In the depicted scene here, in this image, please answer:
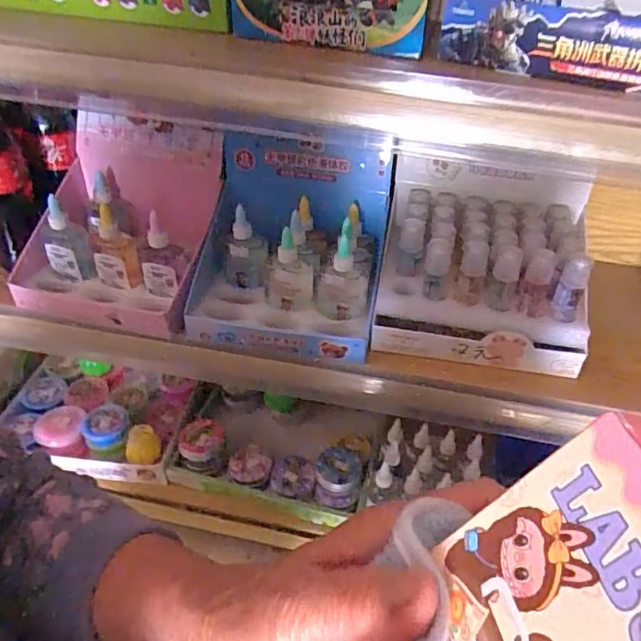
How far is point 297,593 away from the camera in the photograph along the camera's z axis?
0.19 metres

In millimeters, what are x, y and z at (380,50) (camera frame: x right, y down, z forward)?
(53, -236, 455)

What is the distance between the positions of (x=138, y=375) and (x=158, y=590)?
28.66 inches

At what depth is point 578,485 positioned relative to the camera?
151mm

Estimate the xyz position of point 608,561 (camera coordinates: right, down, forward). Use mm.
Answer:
(74, 62, 136)

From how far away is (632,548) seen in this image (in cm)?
13.2

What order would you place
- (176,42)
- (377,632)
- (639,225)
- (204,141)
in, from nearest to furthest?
(377,632) → (176,42) → (204,141) → (639,225)

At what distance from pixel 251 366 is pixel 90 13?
37.4 cm

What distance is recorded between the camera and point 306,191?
60.9cm

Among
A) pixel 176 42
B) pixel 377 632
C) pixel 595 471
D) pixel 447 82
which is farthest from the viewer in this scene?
pixel 176 42

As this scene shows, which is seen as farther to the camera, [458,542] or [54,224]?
[54,224]

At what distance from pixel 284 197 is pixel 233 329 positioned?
6.48 inches

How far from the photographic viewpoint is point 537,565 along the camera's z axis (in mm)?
151

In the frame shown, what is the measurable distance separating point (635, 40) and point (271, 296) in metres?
0.40

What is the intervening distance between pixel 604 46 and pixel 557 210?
204 millimetres

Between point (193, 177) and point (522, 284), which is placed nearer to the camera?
point (522, 284)

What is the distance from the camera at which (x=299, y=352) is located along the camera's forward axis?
561mm

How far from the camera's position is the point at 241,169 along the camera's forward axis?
1.985 feet

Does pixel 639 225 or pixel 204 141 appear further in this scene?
pixel 639 225

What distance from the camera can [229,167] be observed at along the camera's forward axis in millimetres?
605

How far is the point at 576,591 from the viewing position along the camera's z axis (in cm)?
13.9

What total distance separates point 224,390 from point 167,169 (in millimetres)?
410

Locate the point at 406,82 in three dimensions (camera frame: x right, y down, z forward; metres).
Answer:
(0.061, -0.168, 0.369)
